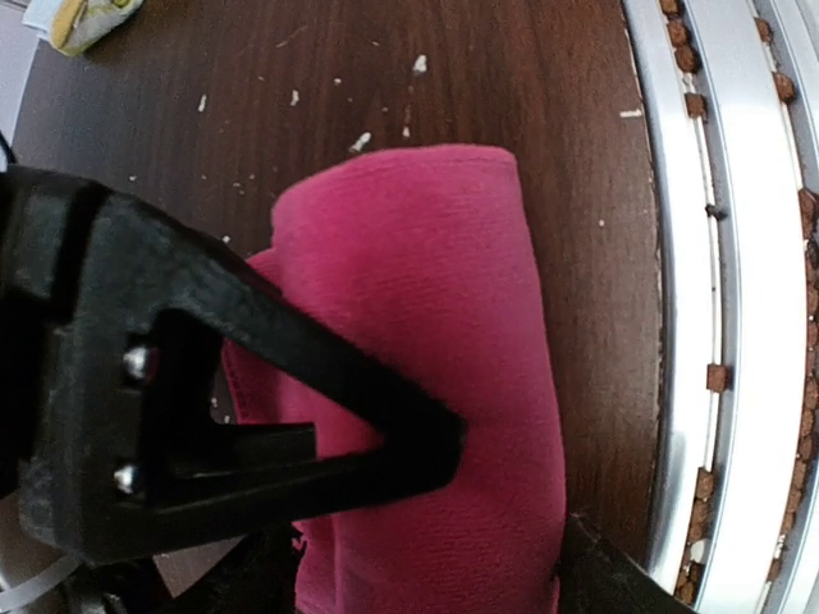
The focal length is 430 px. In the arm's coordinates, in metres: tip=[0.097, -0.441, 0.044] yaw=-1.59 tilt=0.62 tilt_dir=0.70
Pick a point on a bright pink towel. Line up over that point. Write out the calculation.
Bright pink towel: at (402, 248)
Spot straight below the gripper: (425, 543)
Offset right in the picture ≈ -0.002 m
Offset up in the picture ≈ 0.068 m
Picture right, in the arm's axes = (cos(yaw), sin(yaw)) = (cos(-1.59), sin(-1.59)) = (-0.019, -1.000)
Picture up, in the arm's axes = (-sin(yaw), cos(yaw)) = (1.000, -0.019)
Move = offset right * picture right + offset up * picture up = -0.002 * (-0.019, -1.000) + 0.068 * (1.000, -0.019) = (0.068, 0.001) m
Target = tip + move = (0.097, -0.441) + (0.068, 0.001) = (0.165, -0.440) m
Distance to move = sqrt(0.068^2 + 0.001^2) = 0.068 m
Lined up before the move (within 0.02 m)? 0.068 >= 0.02, so no
